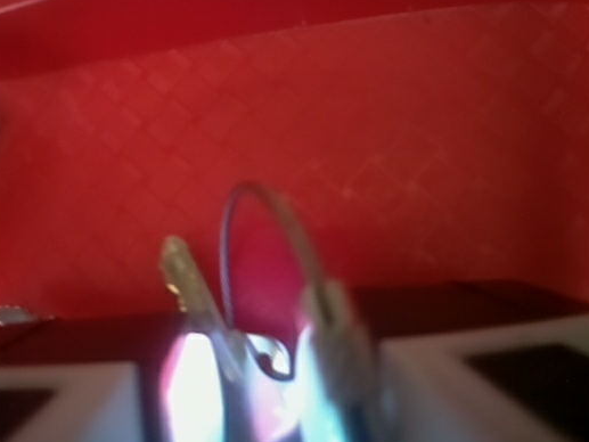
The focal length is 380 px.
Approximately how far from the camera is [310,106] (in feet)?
0.259

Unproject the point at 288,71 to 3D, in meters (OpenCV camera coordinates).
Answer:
(-0.001, -0.032, 0.078)

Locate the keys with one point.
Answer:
[180, 267]

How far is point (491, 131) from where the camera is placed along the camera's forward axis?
0.246ft

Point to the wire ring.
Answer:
[269, 261]

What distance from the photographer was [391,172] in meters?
0.077

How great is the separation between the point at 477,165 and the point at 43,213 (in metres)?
0.093

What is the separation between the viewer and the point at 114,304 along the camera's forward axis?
0.249 feet

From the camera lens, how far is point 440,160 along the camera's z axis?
7.6 cm

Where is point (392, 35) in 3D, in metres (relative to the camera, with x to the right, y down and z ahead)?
(0.021, -0.039, 0.078)

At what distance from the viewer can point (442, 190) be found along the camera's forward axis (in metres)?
0.076

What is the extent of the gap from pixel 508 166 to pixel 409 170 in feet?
0.061

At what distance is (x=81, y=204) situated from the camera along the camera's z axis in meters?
0.078

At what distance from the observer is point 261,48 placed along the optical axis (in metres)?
0.077

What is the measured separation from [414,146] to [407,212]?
0.044 feet
